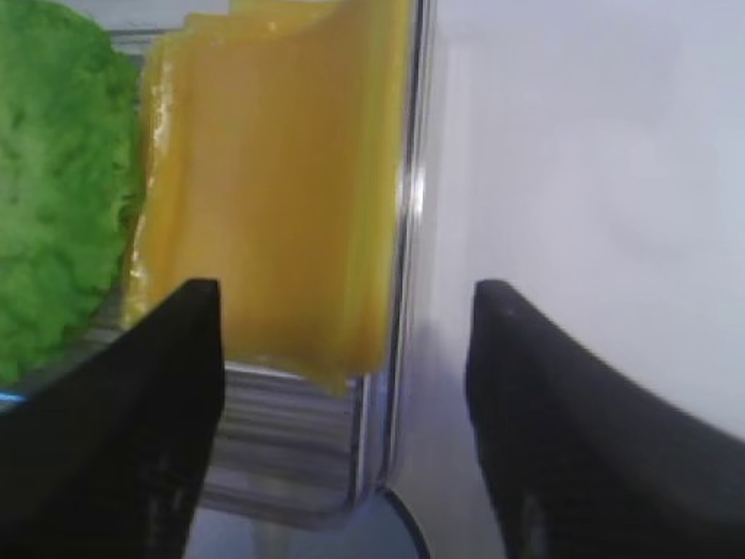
the tray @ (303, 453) fingertip range: 8.6 centimetres.
